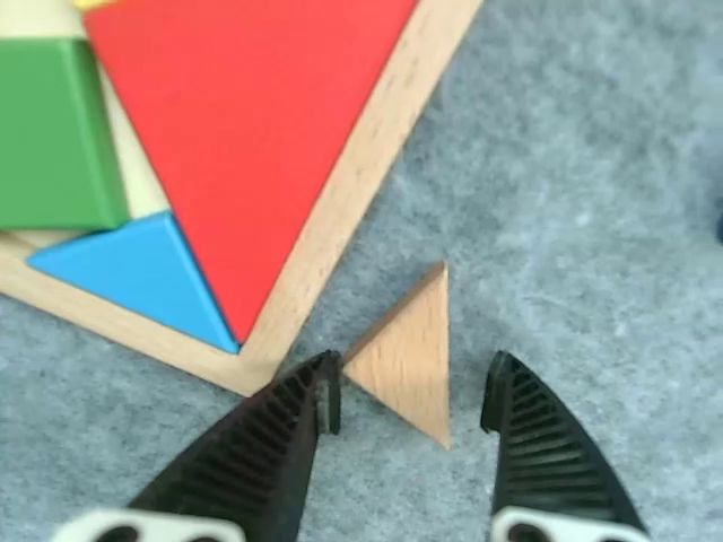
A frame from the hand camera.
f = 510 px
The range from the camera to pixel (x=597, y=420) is 131 mm.
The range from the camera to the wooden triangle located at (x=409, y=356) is 110 mm.
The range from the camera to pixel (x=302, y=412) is 100 mm.
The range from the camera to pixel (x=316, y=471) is 140 mm.
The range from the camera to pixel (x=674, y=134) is 102 mm.
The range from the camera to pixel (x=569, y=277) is 115 mm.
